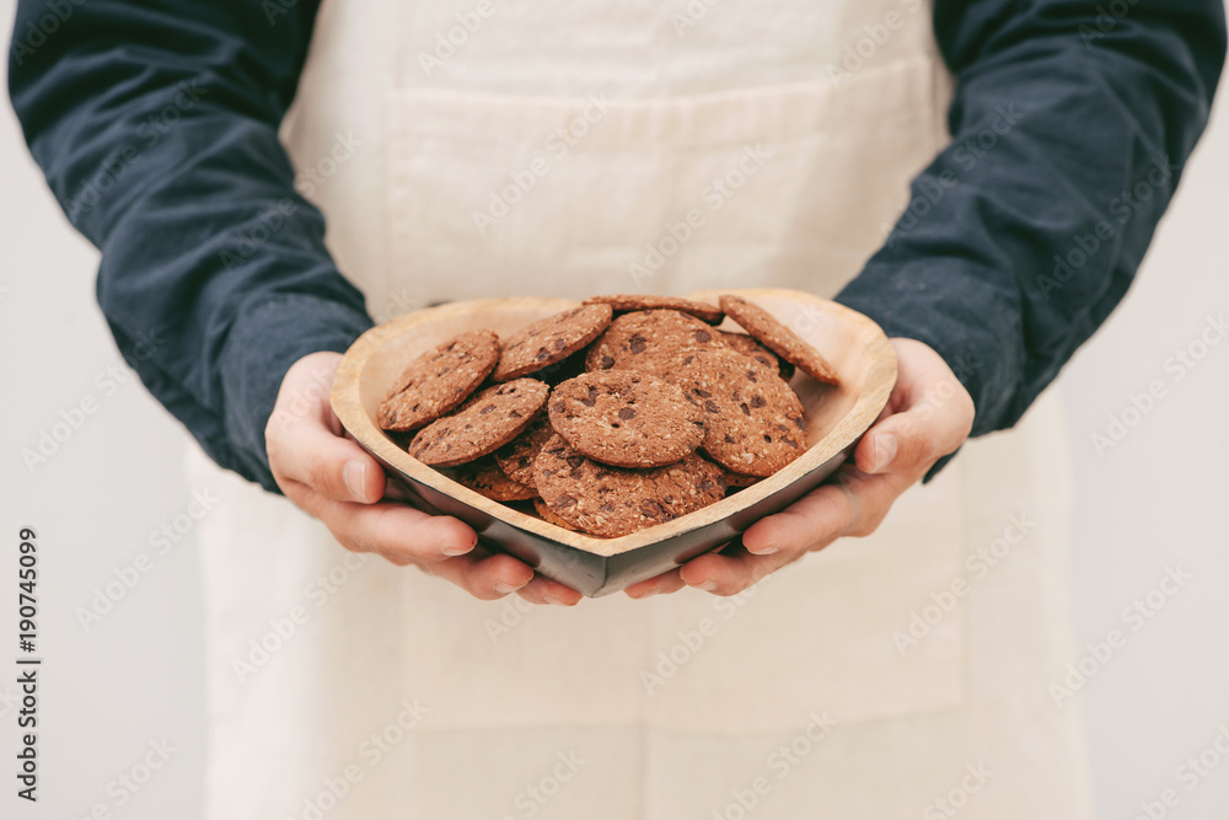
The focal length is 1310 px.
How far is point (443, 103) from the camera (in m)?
0.749
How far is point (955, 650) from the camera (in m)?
0.801
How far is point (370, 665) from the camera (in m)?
0.766
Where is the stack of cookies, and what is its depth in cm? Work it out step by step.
Position in the image: (611, 410)
Edge pixels: (382, 424), (836, 380)
Size in pixels = √((836 - 382)² + (424 - 380)²) = 456 px
Actual size ≈ 19.8 cm
Distance from the camera = focal length · actual size / size in pixels = 1310 · 19.8 / 456 = 56.9 cm
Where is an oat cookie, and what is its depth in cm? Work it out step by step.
Position in the image: (622, 491)
Edge pixels: (536, 483), (723, 496)
Size in pixels = √((723 - 536)² + (496 - 483)²) = 187 px
Actual size ≈ 7.6 cm
Distance from the camera = focal length · actual size / size in pixels = 1310 · 7.6 / 187 = 53.2 cm
